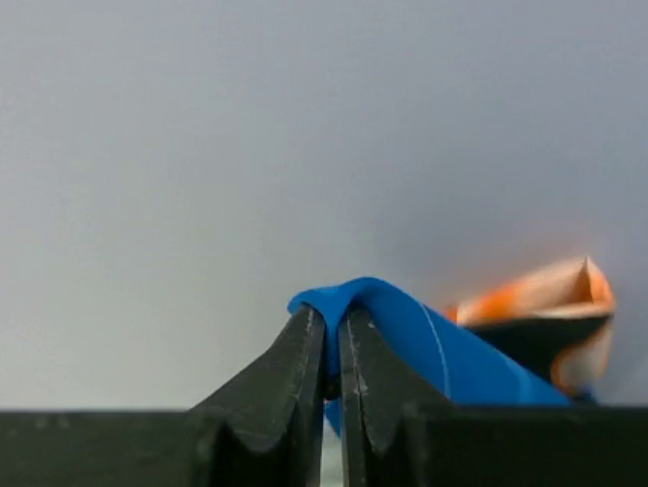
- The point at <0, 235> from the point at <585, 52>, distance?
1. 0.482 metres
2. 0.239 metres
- 2
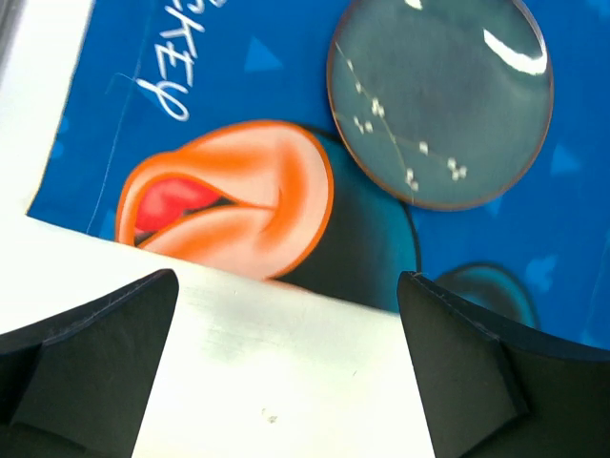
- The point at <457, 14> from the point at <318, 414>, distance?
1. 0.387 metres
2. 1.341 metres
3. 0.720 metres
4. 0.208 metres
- 1
